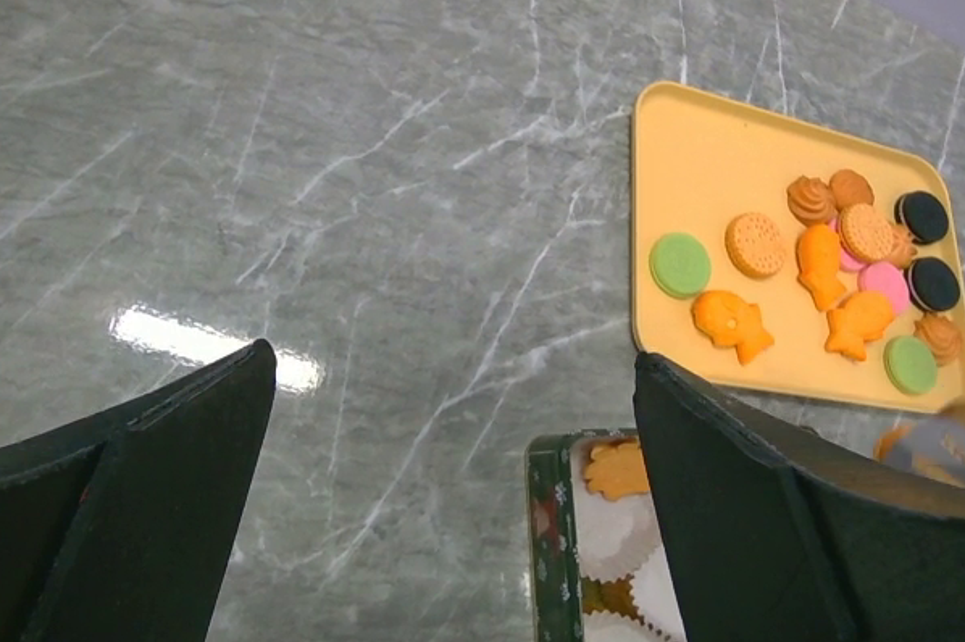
If a grasp were aimed at the exact centre of this view, on which side of the gripper would the orange cookie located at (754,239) be, right or left? -> right
During a right-to-left gripper sweep in the camera's view, is the orange cookie reached before or after the gripper's present spot? -> before
